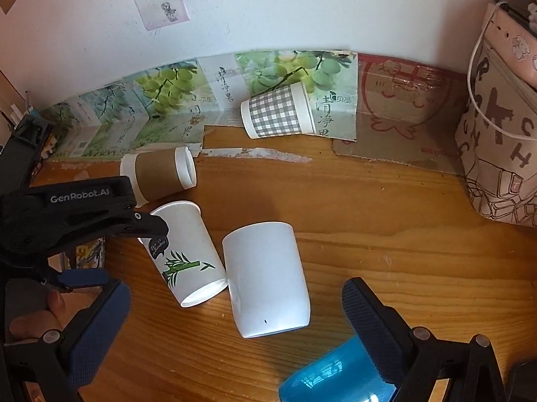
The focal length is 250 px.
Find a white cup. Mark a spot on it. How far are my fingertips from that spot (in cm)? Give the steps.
Where the fingertips would meet: at (239, 277), depth ≈ 12.9 cm
White cup: at (268, 290), depth ≈ 18.0 cm
Forward = object depth - fingertip depth = 18.0 - 12.9 = 5.1 cm
Right of the fingertips ≈ 2.2 cm
Down from the fingertips ≈ 2.5 cm
Straight-line distance = sqrt(forward^2 + right^2 + down^2) = sqrt(5.1^2 + 2.2^2 + 2.5^2) = 6.1 cm
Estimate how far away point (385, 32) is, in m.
0.194
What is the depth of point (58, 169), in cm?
47.4
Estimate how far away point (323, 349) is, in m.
0.190
